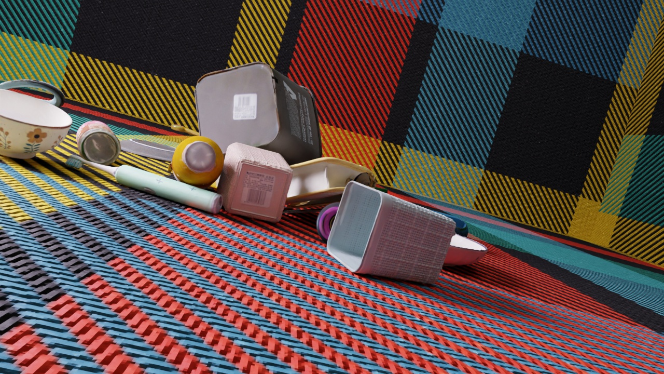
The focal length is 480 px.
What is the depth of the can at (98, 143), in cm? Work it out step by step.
Edge pixels: (97, 120), (97, 163)
True size ≈ 6.8 cm
Apparent size = 163 − 120 = 43 px
Distance = focal length × true size ÷ apparent size = 480 × 6.8 ÷ 43 = 75.9 cm
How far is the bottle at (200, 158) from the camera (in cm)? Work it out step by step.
Edge pixels: (171, 161), (223, 161)
True size ≈ 7.2 cm
Apparent size = 223 − 171 = 52 px
Distance = focal length × true size ÷ apparent size = 480 × 7.2 ÷ 52 = 66.5 cm
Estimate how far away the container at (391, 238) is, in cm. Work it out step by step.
Edge pixels: (334, 220), (444, 260)
True size ≈ 13.5 cm
Apparent size = √((444 − 334)² + (260 − 220)²) = 117 px
Distance = focal length × true size ÷ apparent size = 480 × 13.5 ÷ 117 = 55.4 cm
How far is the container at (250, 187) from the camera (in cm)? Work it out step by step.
Edge pixels: (220, 175), (287, 193)
True size ≈ 9.9 cm
Apparent size = √((287 − 220)² + (193 − 175)²) = 69 px
Distance = focal length × true size ÷ apparent size = 480 × 9.9 ÷ 69 = 68.9 cm
